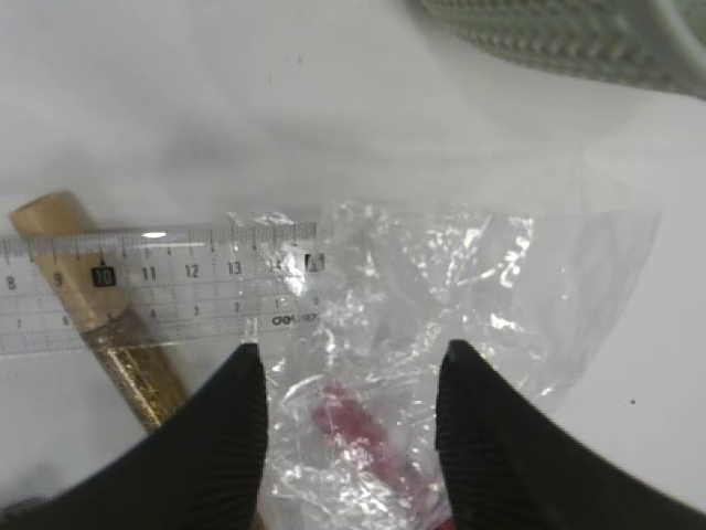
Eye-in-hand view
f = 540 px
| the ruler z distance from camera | 13.4 centimetres |
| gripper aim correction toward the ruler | Left by 3.7 centimetres / up by 1.0 centimetres |
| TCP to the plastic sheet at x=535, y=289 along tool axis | 6.5 centimetres |
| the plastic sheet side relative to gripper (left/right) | Right |
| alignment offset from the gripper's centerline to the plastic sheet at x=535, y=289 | Right by 6.6 centimetres / down by 2.0 centimetres |
